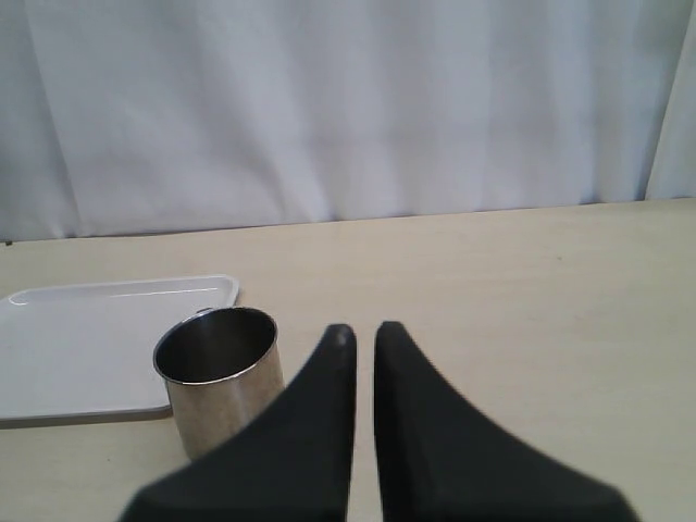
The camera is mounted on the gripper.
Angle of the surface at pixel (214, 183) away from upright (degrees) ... 1 degree
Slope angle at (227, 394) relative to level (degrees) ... 88 degrees
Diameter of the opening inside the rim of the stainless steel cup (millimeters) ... 74 mm
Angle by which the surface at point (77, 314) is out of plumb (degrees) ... 89 degrees
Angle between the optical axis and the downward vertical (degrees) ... 62 degrees
